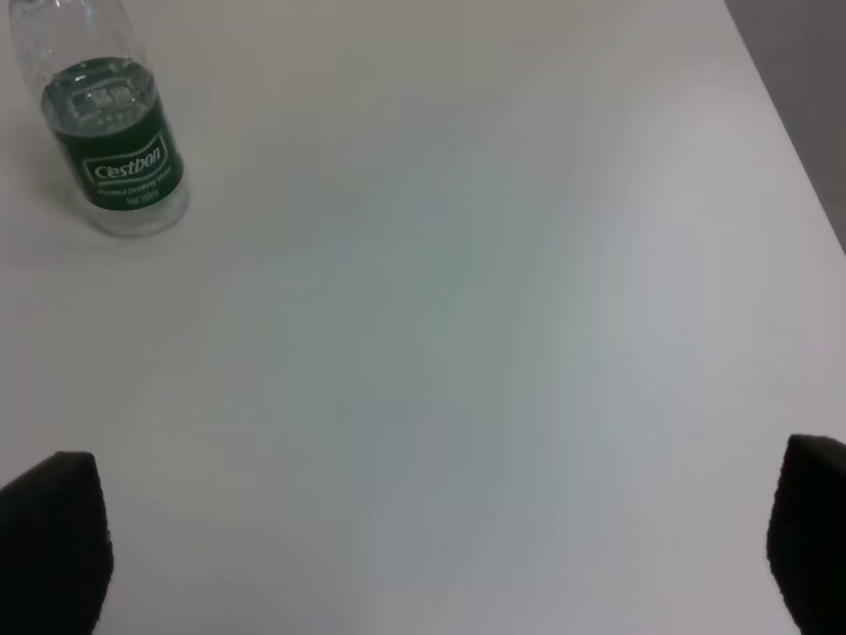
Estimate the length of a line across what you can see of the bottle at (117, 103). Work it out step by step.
True size ≈ 4.8 cm
Edge pixels: (51, 127), (157, 90)
Size in pixels = √((157 − 51)² + (127 − 90)²) = 112 px
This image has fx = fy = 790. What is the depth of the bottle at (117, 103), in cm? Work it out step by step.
Distance from the camera = focal length × true size ÷ size in pixels = 790 × 4.8 ÷ 112 = 33.9 cm
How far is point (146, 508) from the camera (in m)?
0.335
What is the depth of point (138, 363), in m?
0.379
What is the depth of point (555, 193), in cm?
45.6
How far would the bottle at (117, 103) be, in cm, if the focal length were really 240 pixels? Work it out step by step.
Distance from the camera = focal length × true size ÷ size in pixels = 240 × 4.8 ÷ 112 = 10.3 cm
